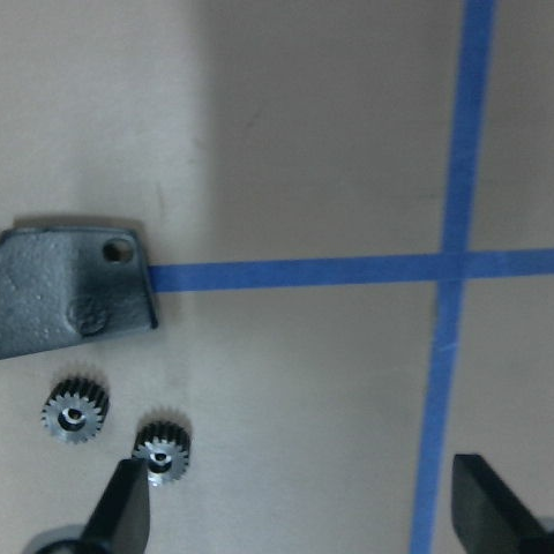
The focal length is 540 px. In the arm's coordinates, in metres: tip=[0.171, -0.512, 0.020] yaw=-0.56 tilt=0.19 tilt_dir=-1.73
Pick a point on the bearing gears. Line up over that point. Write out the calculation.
Bearing gears: pixel (74, 412)
Where the gripper would land: (280, 398)
Error right in the image ≈ -0.075 m
Error up in the image ≈ 0.003 m
Image right, in the arm's axes = (cos(yaw), sin(yaw)) = (cos(-0.56), sin(-0.56)) = (0.847, -0.531)
Image up, in the arm's axes = (-sin(yaw), cos(yaw)) = (0.531, 0.847)
Move = error right × image right + error up × image up = -0.075 × (0.847, -0.531) + 0.003 × (0.531, 0.847) = (-0.062, 0.042) m
Goal = tip + move = (0.171, -0.512) + (-0.062, 0.042) = (0.109, -0.470) m
Distance to move = √((-0.062)² + 0.042²) = 0.075 m
Lined up already (within 0.02 m)? 0.075 ≥ 0.02, so no
